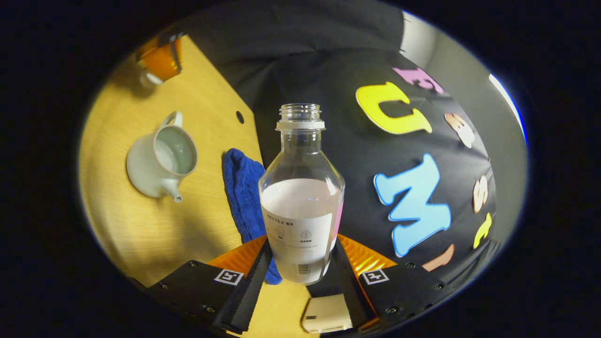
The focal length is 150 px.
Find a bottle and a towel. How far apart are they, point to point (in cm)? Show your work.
Bottle: at (301, 182), depth ≈ 8.4 cm
Towel: at (242, 169), depth ≈ 34.3 cm
Offset in the image plane ≈ 14.4 cm
Depth offset = 34.3 - 8.4 = 25.9 cm
Total distance = sqrt(offset in the image plane^2 + depth offset^2) = sqrt(14.4^2 + 25.9^2) = 29.6 cm
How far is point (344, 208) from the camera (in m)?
0.481
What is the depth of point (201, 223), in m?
0.197
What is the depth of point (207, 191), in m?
0.250
